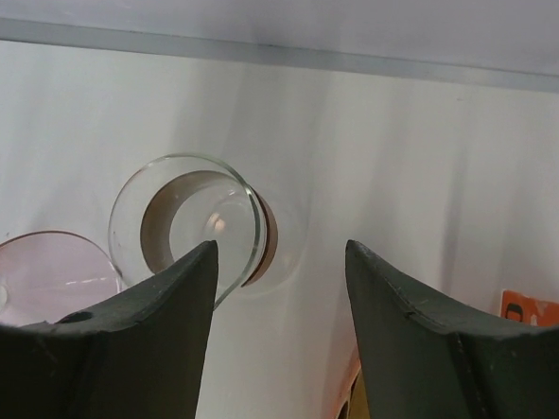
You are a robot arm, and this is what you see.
From the viewpoint of this shot, is point x=480, y=168 under 500mm away? Reply YES or NO. Answer: YES
How far is point x=432, y=24 from where the picture was taken? I need it in millimeters. Answer: 249mm, roughly.
What depth does the camera see point x=225, y=33 at? I need it in millimeters. Answer: Estimated at 314mm.
Depth to point x=489, y=209, please. I need it in millimeters. Answer: Maybe 275mm.
the depth at point x=466, y=195? I need it in millimeters. Answer: Depth: 279mm.
